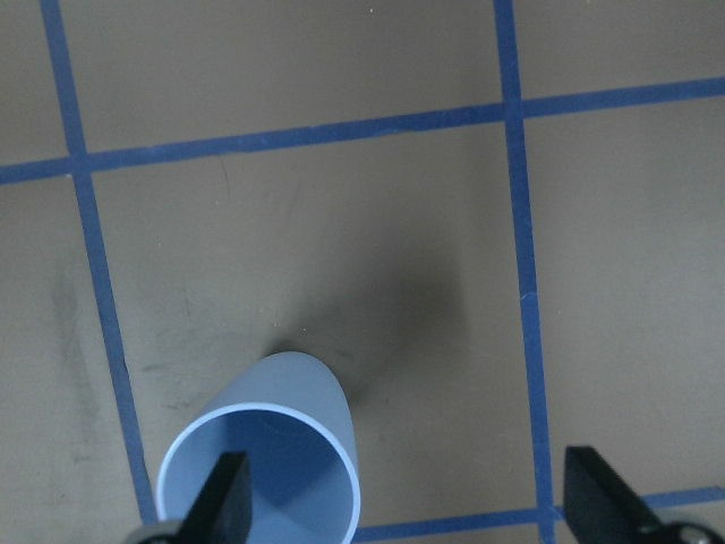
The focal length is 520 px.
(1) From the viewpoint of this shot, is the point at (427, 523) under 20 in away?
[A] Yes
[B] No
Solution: A
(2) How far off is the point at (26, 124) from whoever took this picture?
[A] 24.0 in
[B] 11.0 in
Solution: B
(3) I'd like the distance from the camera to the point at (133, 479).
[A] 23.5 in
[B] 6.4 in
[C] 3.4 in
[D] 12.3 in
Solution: D
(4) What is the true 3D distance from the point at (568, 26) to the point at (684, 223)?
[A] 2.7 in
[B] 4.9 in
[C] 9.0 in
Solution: B
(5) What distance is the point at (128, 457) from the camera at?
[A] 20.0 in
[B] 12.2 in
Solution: B
